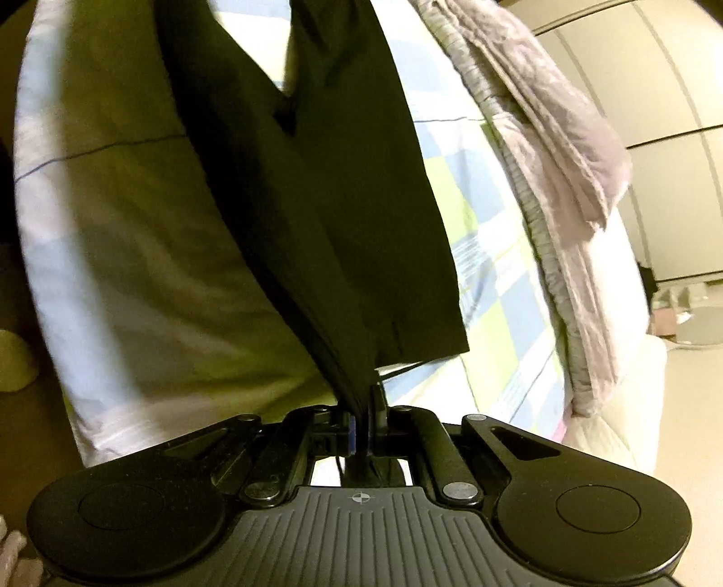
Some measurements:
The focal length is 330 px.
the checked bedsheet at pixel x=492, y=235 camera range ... 60 cm
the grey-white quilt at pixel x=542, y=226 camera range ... 70 cm
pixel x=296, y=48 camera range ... 35 cm
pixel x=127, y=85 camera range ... 22 cm
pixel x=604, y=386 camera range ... 70 cm
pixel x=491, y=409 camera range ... 53 cm
